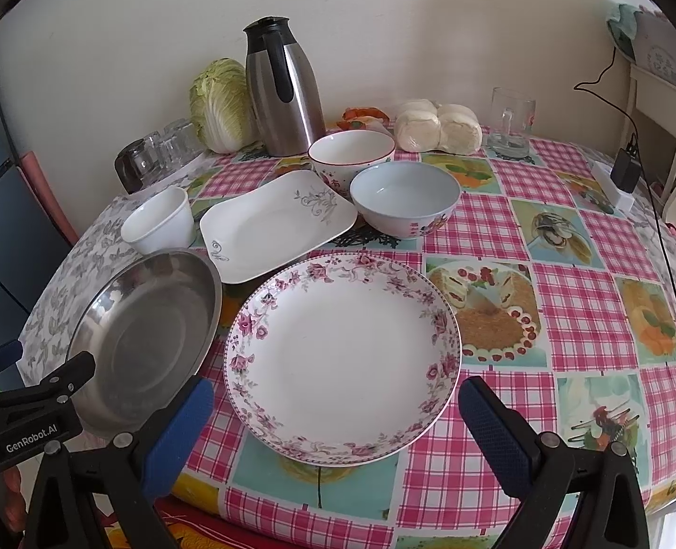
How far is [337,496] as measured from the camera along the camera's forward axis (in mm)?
152

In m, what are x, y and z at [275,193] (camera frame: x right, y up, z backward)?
(-0.085, 0.113, -0.385)

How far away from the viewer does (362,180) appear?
0.311 m

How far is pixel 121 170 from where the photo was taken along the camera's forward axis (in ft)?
1.602

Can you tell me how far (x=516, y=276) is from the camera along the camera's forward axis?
253mm

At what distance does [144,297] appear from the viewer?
0.312 metres

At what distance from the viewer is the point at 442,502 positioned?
0.452ft

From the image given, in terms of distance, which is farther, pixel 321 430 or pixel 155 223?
pixel 155 223

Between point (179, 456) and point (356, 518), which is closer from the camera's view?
point (179, 456)

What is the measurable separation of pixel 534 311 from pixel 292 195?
32.2cm

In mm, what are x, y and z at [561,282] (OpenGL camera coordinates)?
(236, -4, -239)

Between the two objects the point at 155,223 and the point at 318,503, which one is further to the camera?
the point at 155,223

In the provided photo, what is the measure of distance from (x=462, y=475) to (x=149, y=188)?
715mm

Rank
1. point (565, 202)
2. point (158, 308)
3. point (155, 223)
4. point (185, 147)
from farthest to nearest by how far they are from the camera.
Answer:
point (185, 147), point (155, 223), point (565, 202), point (158, 308)

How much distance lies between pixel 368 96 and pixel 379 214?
1.566 feet

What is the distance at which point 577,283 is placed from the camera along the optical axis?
0.768 ft

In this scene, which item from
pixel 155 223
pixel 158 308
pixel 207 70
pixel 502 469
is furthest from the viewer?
pixel 207 70

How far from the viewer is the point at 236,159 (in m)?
0.545

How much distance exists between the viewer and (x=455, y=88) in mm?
516

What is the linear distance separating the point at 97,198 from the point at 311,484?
1380 mm

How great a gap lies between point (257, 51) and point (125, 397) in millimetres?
538

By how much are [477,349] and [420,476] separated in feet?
0.366

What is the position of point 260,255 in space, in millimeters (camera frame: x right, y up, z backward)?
(-88, 23, -321)
